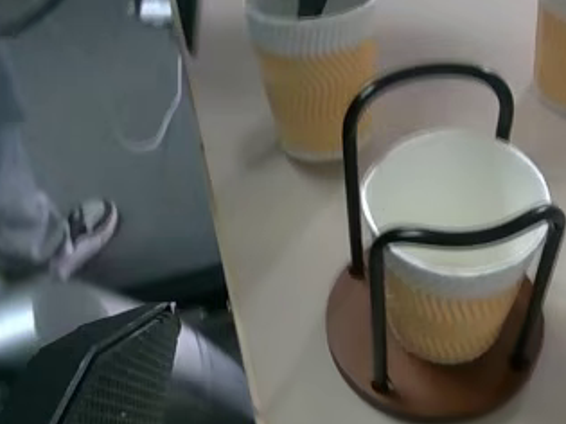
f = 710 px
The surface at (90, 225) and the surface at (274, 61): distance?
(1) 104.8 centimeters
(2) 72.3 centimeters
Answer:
1
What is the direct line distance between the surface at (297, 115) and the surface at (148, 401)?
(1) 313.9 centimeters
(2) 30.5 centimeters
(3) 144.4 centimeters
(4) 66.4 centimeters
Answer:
2
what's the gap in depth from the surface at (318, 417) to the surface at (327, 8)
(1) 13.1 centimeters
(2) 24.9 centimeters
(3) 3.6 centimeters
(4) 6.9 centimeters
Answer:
4
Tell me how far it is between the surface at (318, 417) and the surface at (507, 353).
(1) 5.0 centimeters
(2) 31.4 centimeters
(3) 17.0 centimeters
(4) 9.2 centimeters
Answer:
4
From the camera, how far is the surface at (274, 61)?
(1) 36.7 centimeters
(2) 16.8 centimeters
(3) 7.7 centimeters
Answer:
1
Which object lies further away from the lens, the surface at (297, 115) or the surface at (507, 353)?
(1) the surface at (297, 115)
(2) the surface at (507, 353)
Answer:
1
